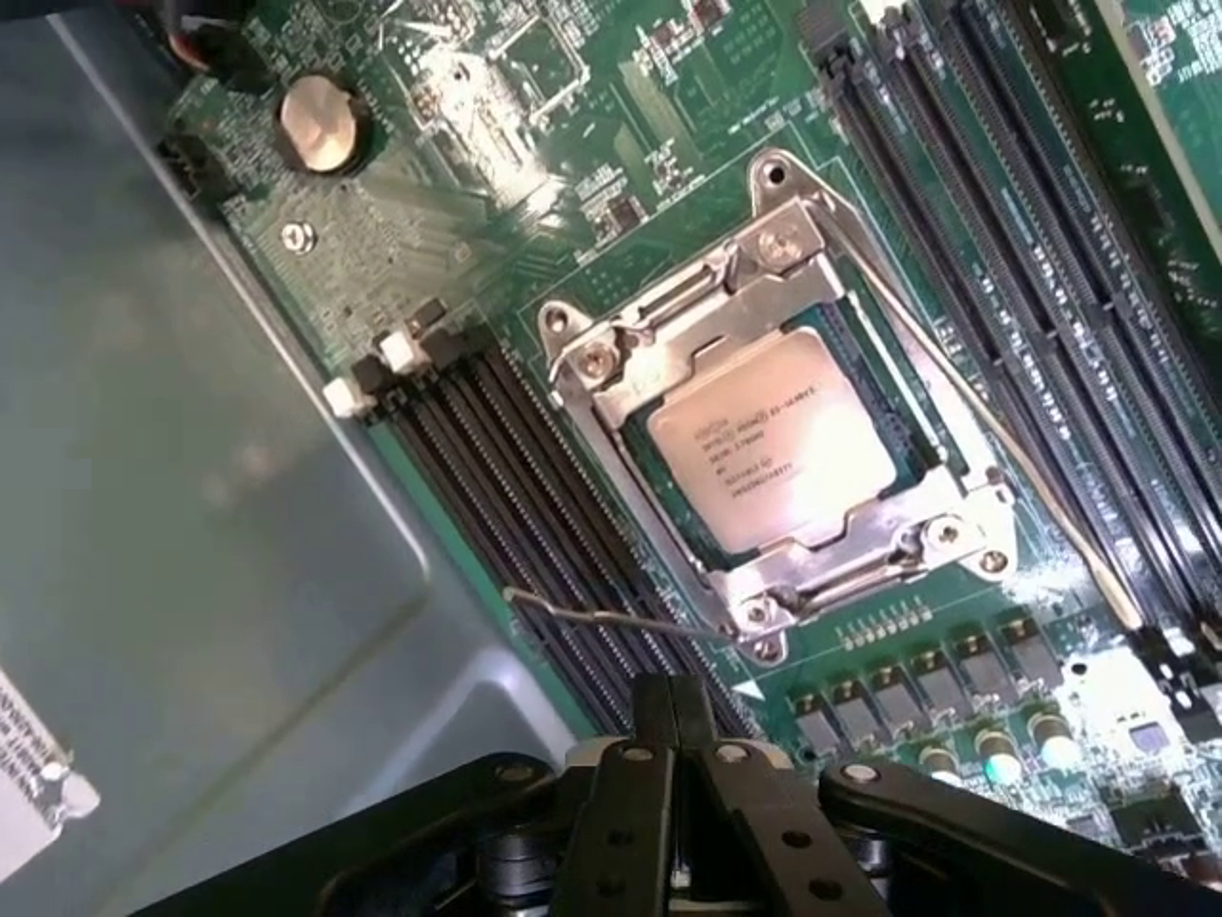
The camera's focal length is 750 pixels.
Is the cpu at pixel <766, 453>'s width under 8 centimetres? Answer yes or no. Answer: Yes.
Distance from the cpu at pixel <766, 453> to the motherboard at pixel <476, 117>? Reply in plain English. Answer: Approximately 9.7 centimetres.
